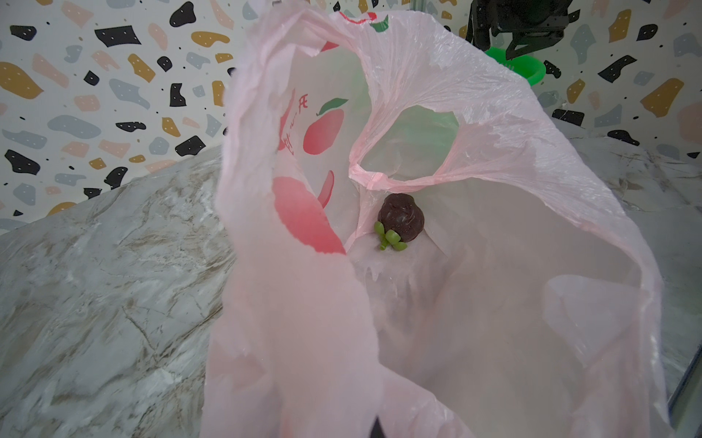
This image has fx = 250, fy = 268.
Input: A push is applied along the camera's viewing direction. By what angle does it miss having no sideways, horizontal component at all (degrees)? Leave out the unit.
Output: 43
